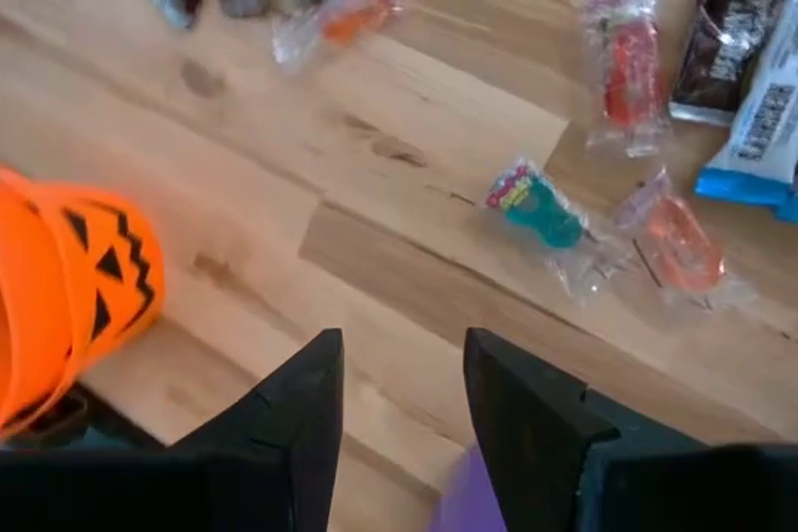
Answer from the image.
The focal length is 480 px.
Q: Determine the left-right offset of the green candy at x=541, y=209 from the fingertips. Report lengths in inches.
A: right: 3.0
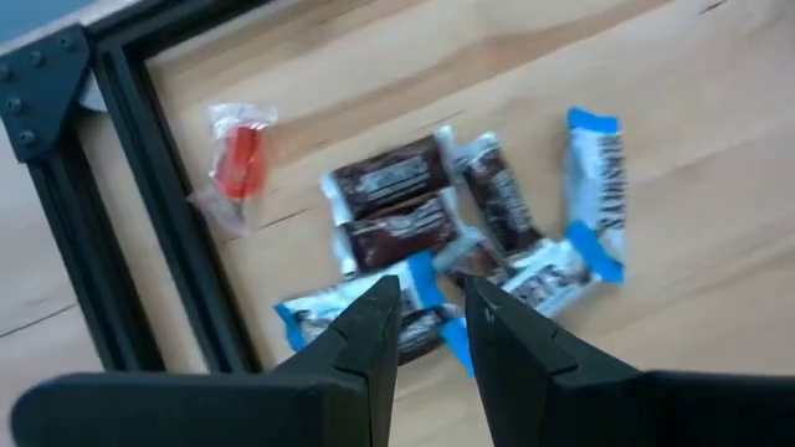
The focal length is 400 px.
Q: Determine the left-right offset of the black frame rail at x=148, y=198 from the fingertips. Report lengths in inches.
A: left: 6.0
